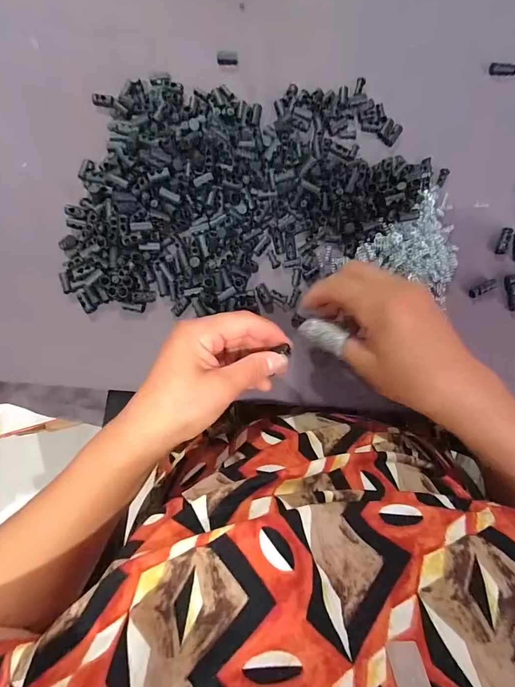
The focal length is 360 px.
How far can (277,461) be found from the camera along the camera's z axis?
0.810 feet

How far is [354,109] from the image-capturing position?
0.367 meters

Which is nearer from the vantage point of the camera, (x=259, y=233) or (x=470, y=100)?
(x=259, y=233)

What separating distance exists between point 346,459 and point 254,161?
0.269 meters

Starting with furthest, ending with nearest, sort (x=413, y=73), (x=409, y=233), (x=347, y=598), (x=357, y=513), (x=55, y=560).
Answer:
1. (x=413, y=73)
2. (x=409, y=233)
3. (x=55, y=560)
4. (x=357, y=513)
5. (x=347, y=598)

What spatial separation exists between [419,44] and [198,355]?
0.509 meters

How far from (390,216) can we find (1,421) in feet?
2.617

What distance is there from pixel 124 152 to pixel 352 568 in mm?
358

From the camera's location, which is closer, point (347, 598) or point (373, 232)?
point (347, 598)

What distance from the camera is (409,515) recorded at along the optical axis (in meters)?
0.202

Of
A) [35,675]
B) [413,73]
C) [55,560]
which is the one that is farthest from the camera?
[413,73]

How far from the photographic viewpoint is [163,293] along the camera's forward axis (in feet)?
1.097

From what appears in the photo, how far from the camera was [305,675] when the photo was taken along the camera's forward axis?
144 millimetres

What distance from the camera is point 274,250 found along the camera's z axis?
0.342 meters

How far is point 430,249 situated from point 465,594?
272 millimetres

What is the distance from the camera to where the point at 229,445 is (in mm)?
293

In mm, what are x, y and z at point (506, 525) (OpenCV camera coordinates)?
(145, 107, 192)

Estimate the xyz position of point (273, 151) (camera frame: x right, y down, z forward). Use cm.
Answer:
(1.6, -16.8, 33.8)

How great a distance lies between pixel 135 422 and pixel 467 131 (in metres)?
0.494

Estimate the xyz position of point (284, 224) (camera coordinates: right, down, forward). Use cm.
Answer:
(2.6, -10.6, 34.1)

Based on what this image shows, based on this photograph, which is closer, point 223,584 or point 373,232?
point 223,584

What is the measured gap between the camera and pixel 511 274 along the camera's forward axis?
1.104 ft

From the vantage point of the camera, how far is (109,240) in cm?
32.6
